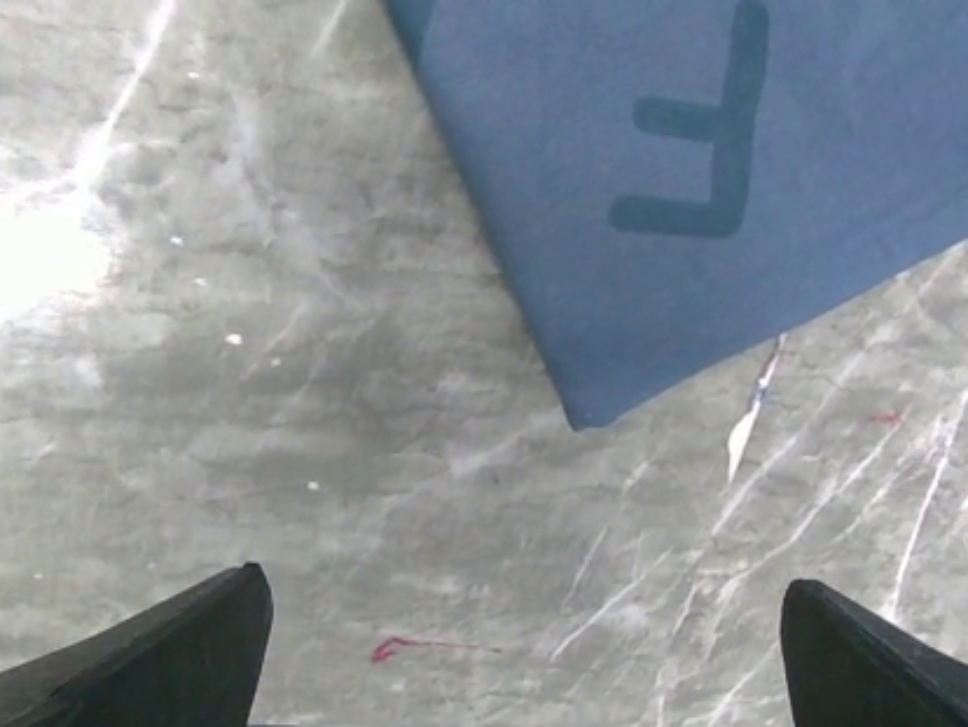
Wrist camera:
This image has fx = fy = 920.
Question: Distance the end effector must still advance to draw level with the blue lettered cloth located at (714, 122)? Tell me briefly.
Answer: Something like 5.3 inches.

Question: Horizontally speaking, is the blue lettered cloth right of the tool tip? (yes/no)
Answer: yes

